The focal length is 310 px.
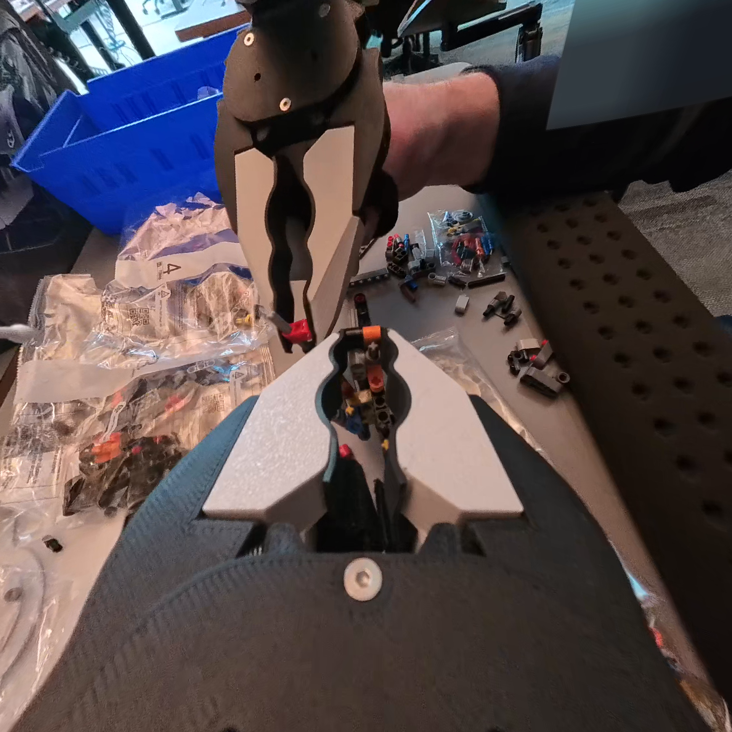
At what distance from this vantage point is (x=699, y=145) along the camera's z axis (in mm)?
242

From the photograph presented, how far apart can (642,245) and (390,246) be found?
20.0 centimetres

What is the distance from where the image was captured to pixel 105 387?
0.883 feet

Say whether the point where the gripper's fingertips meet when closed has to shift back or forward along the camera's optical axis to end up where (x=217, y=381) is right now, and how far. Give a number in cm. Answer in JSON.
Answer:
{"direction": "forward", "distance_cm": 10.8}

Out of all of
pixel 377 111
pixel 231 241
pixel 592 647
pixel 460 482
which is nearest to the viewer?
pixel 592 647

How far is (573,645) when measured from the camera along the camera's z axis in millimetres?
43

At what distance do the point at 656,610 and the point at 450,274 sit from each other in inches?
9.70

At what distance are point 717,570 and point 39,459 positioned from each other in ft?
1.386

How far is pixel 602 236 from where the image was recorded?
242 mm

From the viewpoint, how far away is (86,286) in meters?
0.314

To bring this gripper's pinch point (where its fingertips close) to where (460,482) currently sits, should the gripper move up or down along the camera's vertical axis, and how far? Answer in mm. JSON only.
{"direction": "down", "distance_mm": 41}

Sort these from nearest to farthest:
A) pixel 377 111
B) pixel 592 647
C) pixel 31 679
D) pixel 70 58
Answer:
pixel 592 647
pixel 377 111
pixel 31 679
pixel 70 58

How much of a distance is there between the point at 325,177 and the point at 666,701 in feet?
0.582

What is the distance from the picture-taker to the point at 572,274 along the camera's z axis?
229mm

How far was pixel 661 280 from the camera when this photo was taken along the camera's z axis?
21.6 centimetres

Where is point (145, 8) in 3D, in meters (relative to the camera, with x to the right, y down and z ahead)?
(-2.749, -4.454, 3.827)

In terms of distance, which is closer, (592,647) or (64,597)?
(592,647)

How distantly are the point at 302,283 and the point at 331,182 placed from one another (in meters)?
0.170

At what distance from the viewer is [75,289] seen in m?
0.309

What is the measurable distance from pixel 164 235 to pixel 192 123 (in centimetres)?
12.1

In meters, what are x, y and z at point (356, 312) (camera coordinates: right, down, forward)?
(-0.009, -0.049, 0.283)

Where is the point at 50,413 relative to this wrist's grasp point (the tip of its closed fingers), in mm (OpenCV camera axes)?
(-260, 55, 101)

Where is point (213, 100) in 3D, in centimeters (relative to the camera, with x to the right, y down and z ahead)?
(-15.6, -27.1, 31.3)

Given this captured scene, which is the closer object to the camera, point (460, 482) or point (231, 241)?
point (460, 482)

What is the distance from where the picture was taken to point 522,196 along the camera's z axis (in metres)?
0.278

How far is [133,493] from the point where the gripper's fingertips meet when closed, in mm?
212

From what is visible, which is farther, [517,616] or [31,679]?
[31,679]
